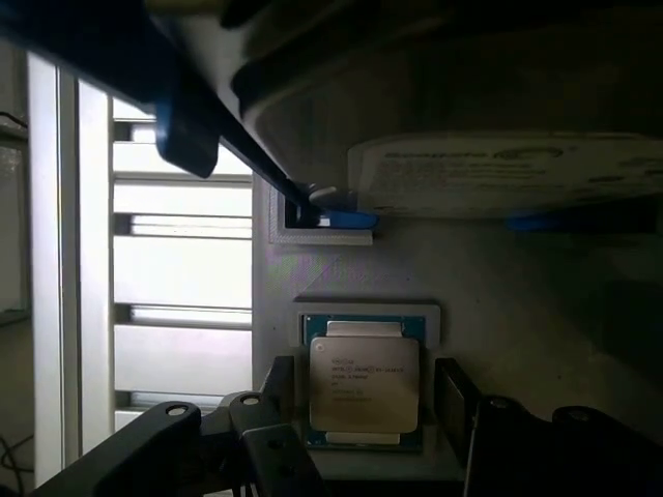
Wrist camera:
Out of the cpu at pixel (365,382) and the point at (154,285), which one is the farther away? point at (154,285)
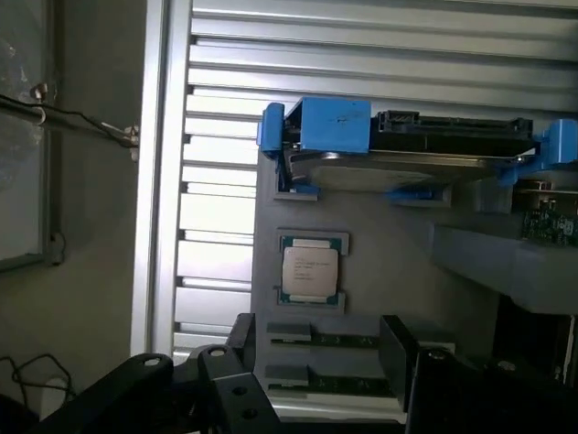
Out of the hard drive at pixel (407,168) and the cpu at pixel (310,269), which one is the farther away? cpu
